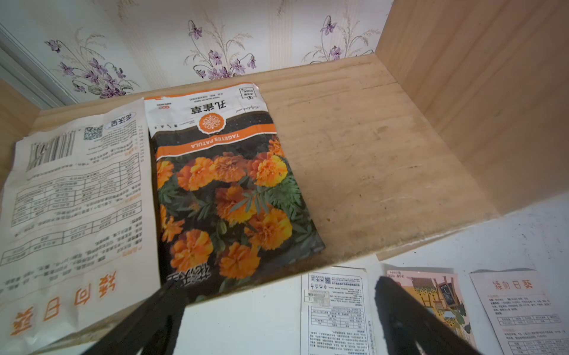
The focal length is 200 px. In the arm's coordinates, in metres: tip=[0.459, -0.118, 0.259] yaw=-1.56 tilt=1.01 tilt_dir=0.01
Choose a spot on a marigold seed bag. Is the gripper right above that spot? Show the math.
Marigold seed bag: at (238, 230)
Going straight down, the gripper lands at: (280, 298)
Gap right in the image ≈ -0.030 m
Gap up in the image ≈ 0.034 m
Image right, in the arm's axes = (cos(yaw), sin(yaw)) = (cos(-1.56), sin(-1.56)) = (0.011, -1.000)
Image up, in the arm's axes = (-sin(yaw), cos(yaw)) = (1.000, 0.011)
Move = gap right × image right + gap up × image up = -0.030 × (0.011, -1.000) + 0.034 × (1.000, 0.011) = (0.034, 0.030) m
New position = tip + move = (0.459, -0.118) + (0.034, 0.030) = (0.493, -0.088) m
Distance to move = √(0.034² + 0.030²) = 0.045 m
Lined up (within 0.02 m)? 0.045 ≥ 0.02, so no
